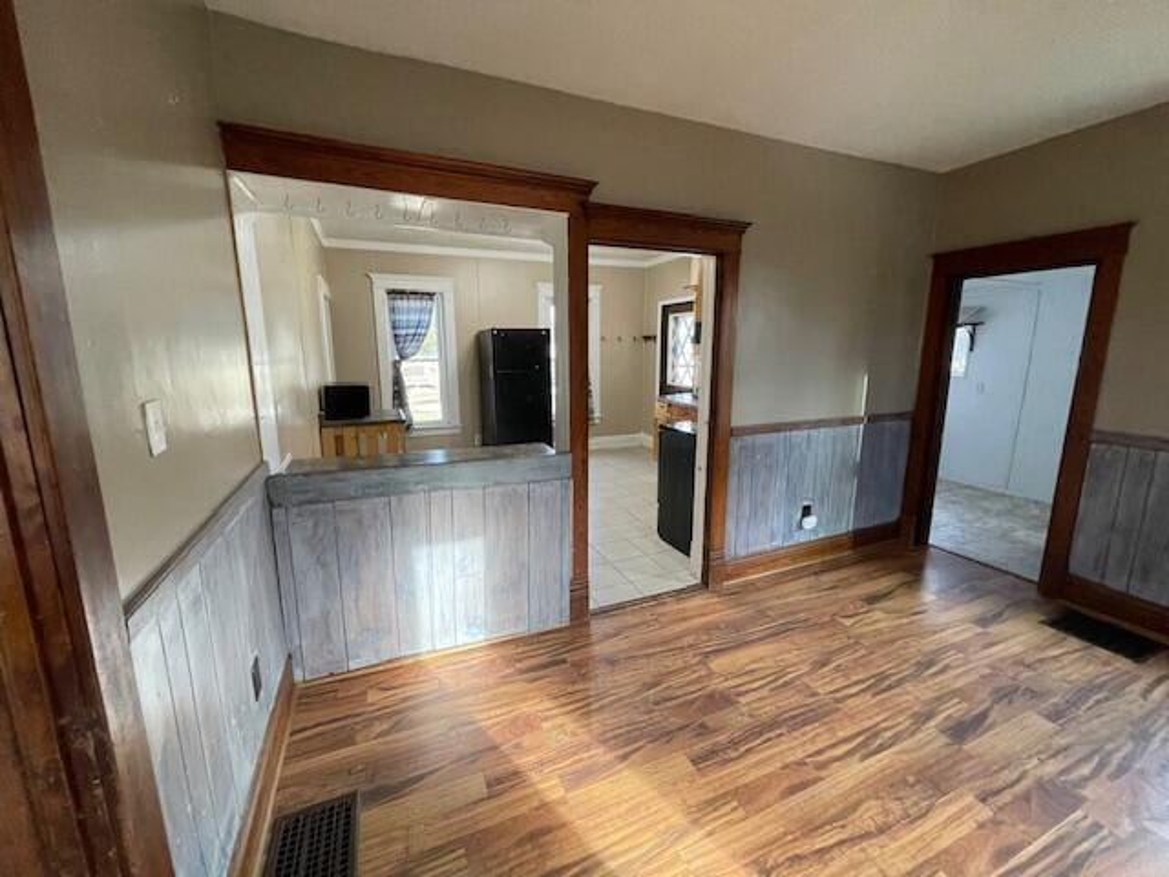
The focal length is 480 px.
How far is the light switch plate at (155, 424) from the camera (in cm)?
103.5
